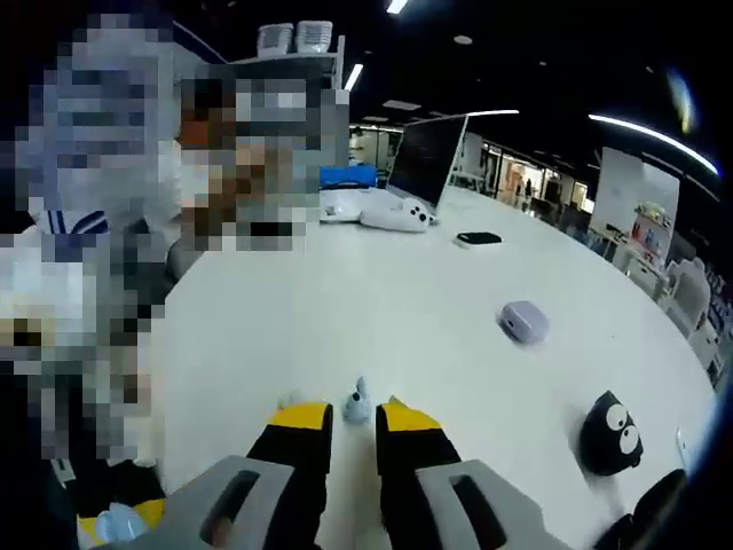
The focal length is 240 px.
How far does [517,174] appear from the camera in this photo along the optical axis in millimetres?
4064

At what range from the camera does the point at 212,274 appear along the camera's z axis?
270 mm

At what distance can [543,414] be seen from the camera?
0.124 metres

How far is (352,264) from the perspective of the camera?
1.011ft

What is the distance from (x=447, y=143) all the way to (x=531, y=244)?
12.40 inches

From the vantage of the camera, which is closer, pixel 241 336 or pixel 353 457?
pixel 353 457

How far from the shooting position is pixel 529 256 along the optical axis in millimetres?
399

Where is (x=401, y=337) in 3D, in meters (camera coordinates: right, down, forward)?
(0.036, 0.039, 0.197)

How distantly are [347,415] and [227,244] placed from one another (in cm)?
33.9

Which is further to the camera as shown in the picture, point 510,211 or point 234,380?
point 510,211

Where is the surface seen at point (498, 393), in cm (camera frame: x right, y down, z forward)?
(10.5, 7.7, 14.6)

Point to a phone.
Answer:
(478, 238)

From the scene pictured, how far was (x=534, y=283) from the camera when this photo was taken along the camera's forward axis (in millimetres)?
298

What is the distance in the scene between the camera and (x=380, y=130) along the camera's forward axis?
480.6 centimetres

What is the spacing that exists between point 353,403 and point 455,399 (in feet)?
0.231

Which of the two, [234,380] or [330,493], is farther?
[234,380]

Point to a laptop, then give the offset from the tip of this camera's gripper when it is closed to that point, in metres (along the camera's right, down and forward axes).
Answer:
(426,158), offset (0.158, -0.378, 0.387)

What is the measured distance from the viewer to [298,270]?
0.933 feet

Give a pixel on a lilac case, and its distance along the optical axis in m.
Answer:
[522, 322], 0.190 m

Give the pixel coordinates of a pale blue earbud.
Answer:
(355, 401)

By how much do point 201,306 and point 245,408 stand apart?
5.40 inches
